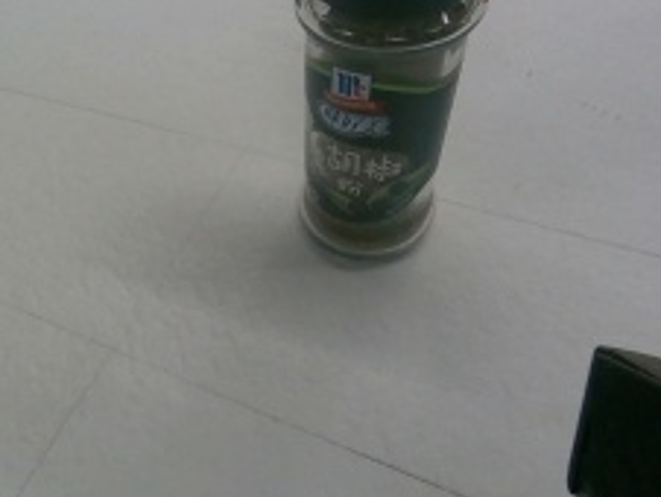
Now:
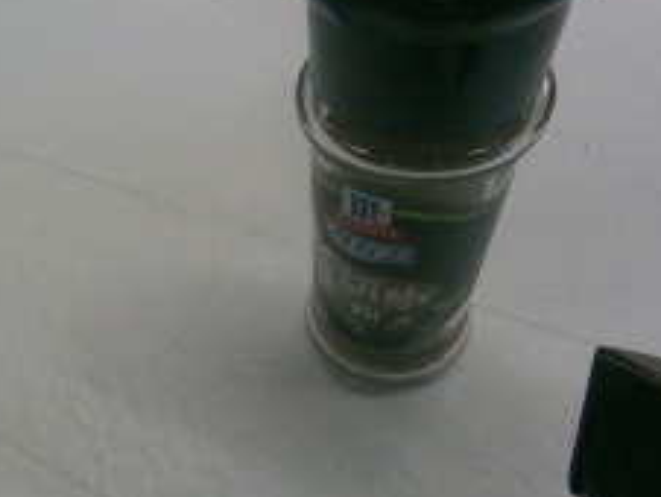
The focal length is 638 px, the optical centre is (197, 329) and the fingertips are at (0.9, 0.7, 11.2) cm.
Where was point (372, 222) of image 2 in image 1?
[355, 97]
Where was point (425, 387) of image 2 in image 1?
[399, 261]
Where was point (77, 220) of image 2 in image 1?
[95, 147]
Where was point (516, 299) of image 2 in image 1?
[471, 193]
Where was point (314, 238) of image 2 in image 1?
[307, 126]
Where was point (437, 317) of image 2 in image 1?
[407, 189]
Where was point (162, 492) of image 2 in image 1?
[183, 352]
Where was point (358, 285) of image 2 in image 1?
[344, 160]
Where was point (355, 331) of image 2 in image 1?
[341, 208]
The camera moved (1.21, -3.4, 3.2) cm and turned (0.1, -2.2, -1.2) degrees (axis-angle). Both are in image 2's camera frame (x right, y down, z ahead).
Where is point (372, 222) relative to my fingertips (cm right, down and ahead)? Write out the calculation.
In image 1: (355, 97)
Lens distortion: small
Corrected for the turn = (355, 97) rotated by (-0.1, 2.2, 1.2) degrees = (386, 99)
Disparity in y = 99 - 222 = -123 px
Pixels from centre = 99 - 329 = -230 px
Depth = (focal length * move down - pixels from centre * move ahead) / disparity = (638 * (-3.4) - (-230) * 3.2) / (-123) = (-2169.2 - (-736)) / (-123) = -1433.2 / (-123) = 11.7 cm
Right of the camera = (x - centre x) * depth / focal length = (372 - 197) * 11.7 / 638 = 3.2 cm
Down from the camera = (y - centre y) * depth / focal length = (222 - 329) * 11.7 / 638 = -2.0 cm
From the fingertips = (right, down, depth) - fingertips = (3.2, -2.0, 11.7) - (0.9, 0.7, 11.2) = (2.3, -2.7, 0.5) cm
Between the fingers? no
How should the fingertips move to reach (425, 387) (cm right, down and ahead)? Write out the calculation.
In image 1: (399, 261)
Lens distortion: small
Corrected for the turn = (399, 261) rotated by (-0.1, 2.2, 1.2) degrees = (428, 266)
Disparity in y = 266 - 387 = -121 px
Pixels from centre = 266 - 329 = -63 px
Depth = (focal length * move down - pixels from centre * move ahead) / disparity = (638 * (-3.4) - (-63) * 3.2) / (-121) = (-2169.2 - (-201.6)) / (-121) = -1967.6 / (-121) = 16.3 cm
Right of the camera = (x - centre x) * depth / focal length = (425 - 197) * 16.3 / 638 = 5.8 cm
Down from the camera = (y - centre y) * depth / focal length = (387 - 329) * 16.3 / 638 = 1.5 cm
From the fingertips = (right, down, depth) - fingertips = (5.8, 1.5, 16.3) - (0.9, 0.7, 11.2) = (4.9, 0.8, 5.1) cm
Between the fingers? no
